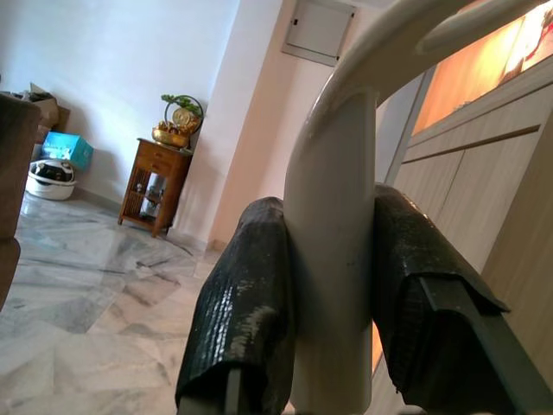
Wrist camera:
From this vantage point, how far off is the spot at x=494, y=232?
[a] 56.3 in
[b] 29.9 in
b
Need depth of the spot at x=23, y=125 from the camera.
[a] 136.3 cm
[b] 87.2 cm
b
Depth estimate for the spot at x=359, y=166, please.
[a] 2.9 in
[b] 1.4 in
a
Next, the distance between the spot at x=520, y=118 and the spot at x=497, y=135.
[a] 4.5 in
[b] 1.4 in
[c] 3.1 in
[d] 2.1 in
c
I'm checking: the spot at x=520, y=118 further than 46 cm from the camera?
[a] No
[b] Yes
b
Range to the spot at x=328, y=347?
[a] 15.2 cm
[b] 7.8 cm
b
